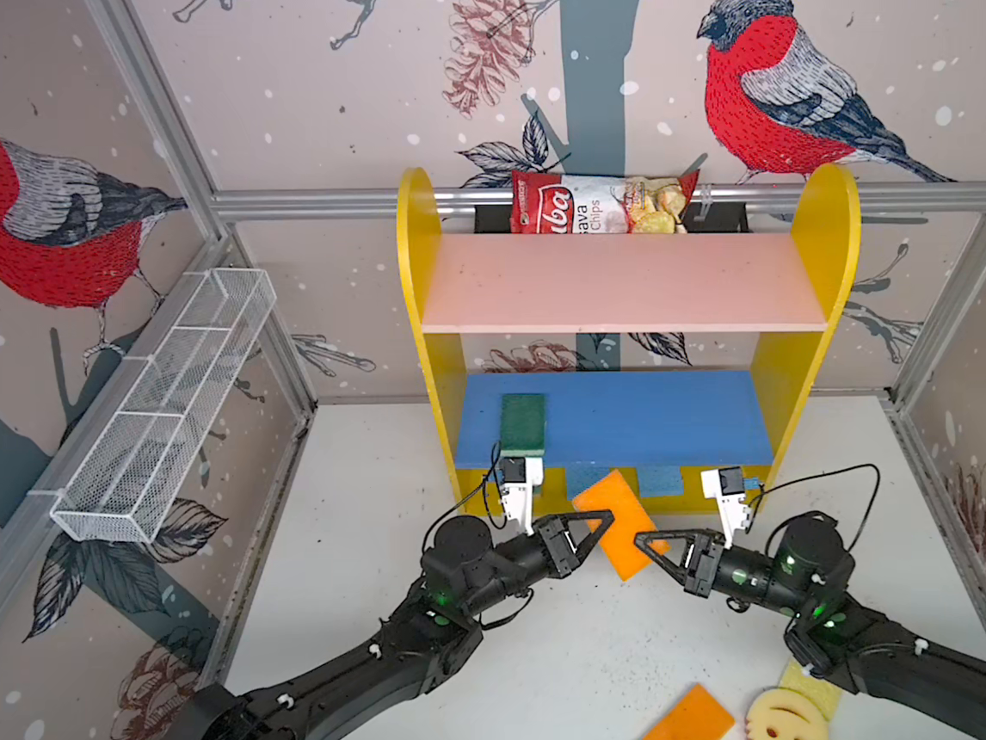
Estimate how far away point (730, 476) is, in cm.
70.6
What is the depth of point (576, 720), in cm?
84.3
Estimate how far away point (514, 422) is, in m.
0.980
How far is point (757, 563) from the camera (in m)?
0.686
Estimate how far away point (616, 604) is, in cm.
95.5
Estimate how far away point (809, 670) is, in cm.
63.2
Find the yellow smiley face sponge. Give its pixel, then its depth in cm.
(788, 730), 80.9 cm
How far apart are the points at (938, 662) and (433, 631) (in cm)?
46.8
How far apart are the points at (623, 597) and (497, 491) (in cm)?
35.1
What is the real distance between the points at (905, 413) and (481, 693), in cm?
99.1
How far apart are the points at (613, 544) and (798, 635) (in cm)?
22.3
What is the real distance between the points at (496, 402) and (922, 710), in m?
0.719
